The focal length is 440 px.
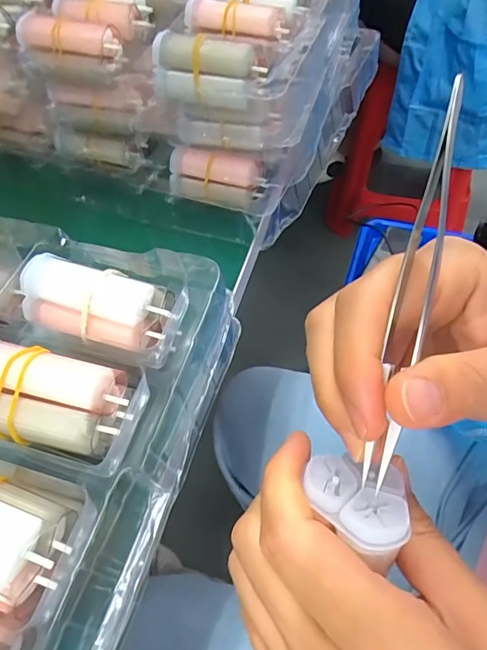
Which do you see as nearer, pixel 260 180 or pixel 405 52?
pixel 260 180

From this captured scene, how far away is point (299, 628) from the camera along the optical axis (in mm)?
131

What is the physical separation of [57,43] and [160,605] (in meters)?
0.442

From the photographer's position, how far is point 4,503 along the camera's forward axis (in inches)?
6.22

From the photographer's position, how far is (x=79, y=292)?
0.680ft

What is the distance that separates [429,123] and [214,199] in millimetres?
903

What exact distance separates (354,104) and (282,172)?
142mm

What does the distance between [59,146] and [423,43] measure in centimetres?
93.7

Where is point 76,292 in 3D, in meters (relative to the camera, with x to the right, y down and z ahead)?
(-0.078, -0.015, 0.207)

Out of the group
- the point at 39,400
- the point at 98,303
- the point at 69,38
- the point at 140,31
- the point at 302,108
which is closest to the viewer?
the point at 39,400

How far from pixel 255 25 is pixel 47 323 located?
0.772 feet

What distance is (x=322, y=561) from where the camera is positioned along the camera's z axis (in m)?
0.127

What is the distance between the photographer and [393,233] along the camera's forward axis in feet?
2.073

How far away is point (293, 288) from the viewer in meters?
1.307

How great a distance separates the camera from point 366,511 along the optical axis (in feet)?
0.460

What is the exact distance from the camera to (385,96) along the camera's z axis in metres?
1.042

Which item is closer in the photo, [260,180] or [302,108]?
[260,180]

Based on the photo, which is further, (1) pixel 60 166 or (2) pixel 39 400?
(1) pixel 60 166

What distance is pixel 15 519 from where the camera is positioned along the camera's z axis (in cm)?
15.5

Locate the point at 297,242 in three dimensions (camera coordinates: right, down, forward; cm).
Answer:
(15.9, -24.4, 131.1)

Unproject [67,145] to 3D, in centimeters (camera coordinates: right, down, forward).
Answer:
(-13.8, -14.0, 34.7)

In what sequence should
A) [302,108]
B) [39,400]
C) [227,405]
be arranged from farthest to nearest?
[227,405] > [302,108] > [39,400]

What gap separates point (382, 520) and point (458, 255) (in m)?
0.088
